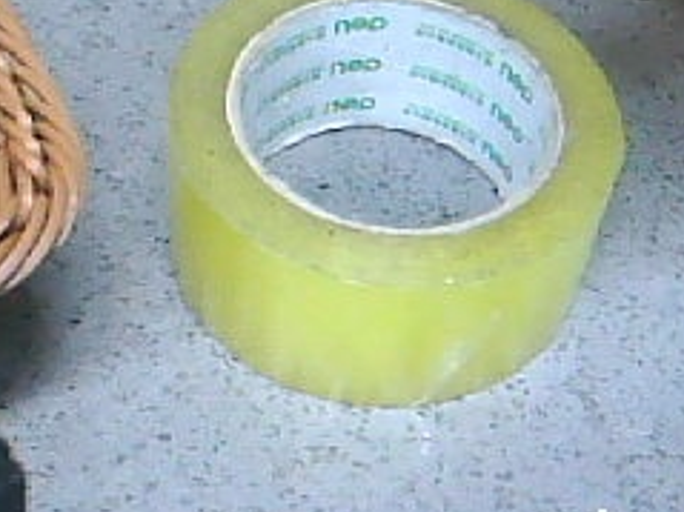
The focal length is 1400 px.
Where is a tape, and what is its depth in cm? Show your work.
Position in the image: (350, 313)
Opposite edges: (173, 183), (613, 183)
Apparent size = 613 − 173 = 440 px
Real size ≈ 10.2 cm
Depth = focal length × real size / apparent size = 1400 × 10.2 / 440 = 32.5 cm
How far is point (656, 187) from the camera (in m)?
0.397
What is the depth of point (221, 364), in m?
0.343
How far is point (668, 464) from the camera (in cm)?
33.6
